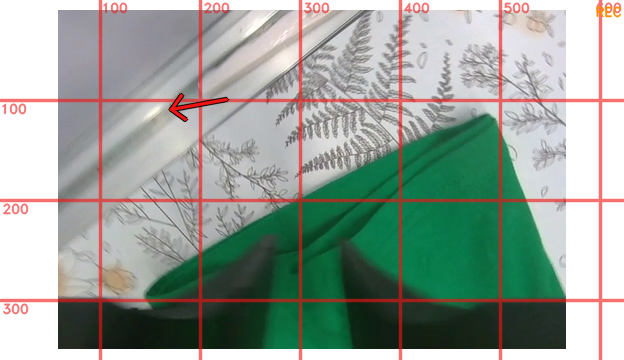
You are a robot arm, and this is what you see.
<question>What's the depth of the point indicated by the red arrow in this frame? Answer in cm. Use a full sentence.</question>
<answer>The camera sees the point indicated by the red arrow at a depth of 19.6 centimeters.</answer>
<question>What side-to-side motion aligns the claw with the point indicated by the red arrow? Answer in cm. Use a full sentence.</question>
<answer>The left-right offset of the point indicated by the red arrow with respect to the end effector is 8.0 centimeters to the left.</answer>
